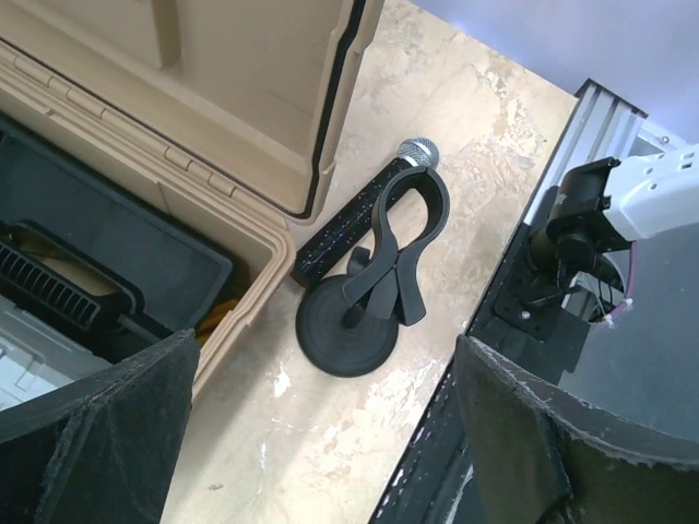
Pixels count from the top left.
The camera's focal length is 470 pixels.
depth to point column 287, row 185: 34.2 cm
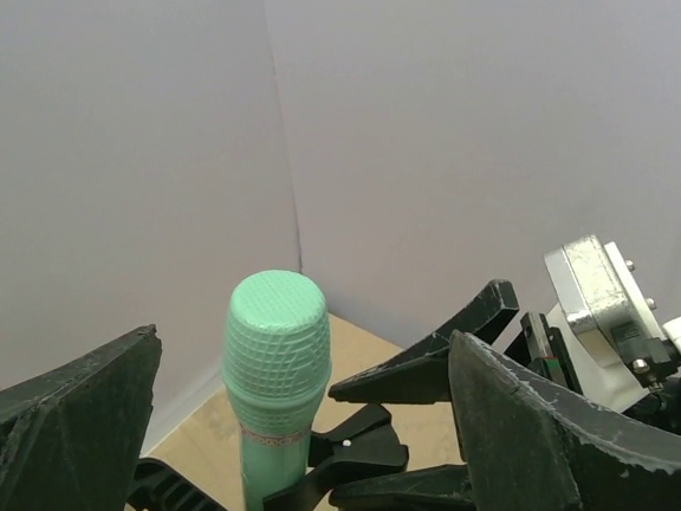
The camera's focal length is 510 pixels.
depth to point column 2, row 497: 7.4 cm
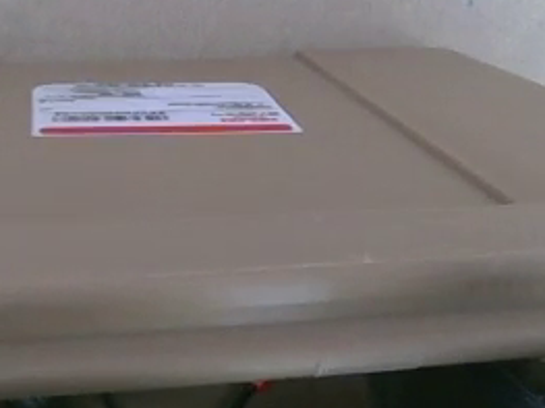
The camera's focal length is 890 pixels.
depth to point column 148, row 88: 20.5 cm
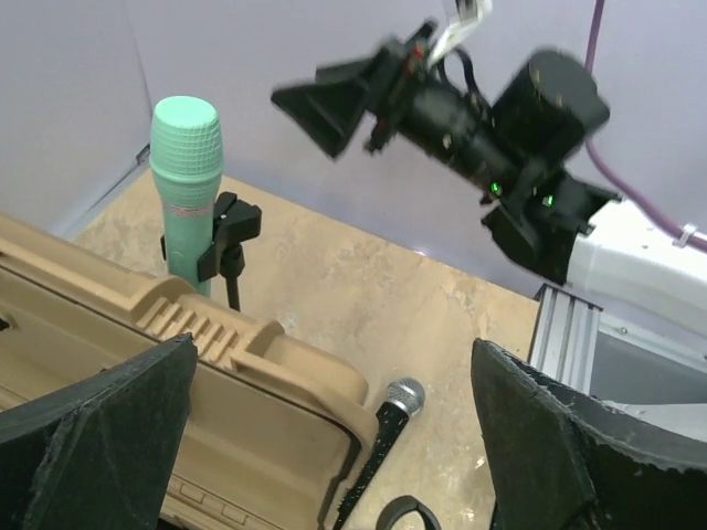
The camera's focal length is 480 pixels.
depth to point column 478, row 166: 36.0 cm
